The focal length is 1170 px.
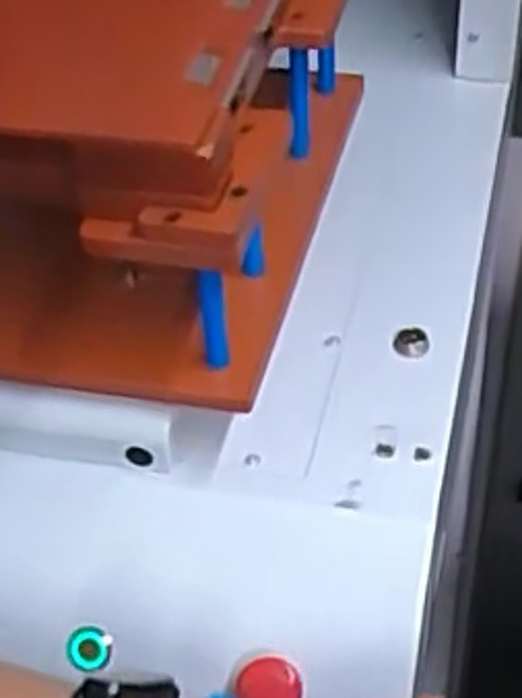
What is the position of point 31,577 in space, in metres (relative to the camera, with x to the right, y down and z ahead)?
(-0.109, 0.109, 0.552)

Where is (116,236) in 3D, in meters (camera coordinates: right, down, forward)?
(-0.057, -0.044, 0.466)

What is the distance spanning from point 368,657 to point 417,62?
0.444 m

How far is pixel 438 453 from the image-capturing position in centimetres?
54.4

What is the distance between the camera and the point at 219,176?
1.540 feet

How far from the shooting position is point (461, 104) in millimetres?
810

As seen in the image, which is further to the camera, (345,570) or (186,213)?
(345,570)

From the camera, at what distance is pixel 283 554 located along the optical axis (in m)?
0.532

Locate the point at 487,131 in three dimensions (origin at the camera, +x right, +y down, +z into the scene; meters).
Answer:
(0.156, -0.149, 0.819)

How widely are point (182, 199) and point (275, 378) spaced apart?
15.0cm

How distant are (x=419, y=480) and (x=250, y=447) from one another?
3.22 inches

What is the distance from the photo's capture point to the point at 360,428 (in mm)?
562

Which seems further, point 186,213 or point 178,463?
point 178,463

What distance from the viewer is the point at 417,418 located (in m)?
0.558

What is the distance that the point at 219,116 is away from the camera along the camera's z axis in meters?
0.458

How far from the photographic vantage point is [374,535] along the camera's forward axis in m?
0.523

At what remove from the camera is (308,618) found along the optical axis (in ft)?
1.746

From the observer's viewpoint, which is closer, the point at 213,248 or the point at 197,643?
the point at 213,248

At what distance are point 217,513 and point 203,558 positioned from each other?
0.023 metres

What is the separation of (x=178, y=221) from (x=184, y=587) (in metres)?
0.182

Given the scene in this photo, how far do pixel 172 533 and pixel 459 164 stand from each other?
1.359ft
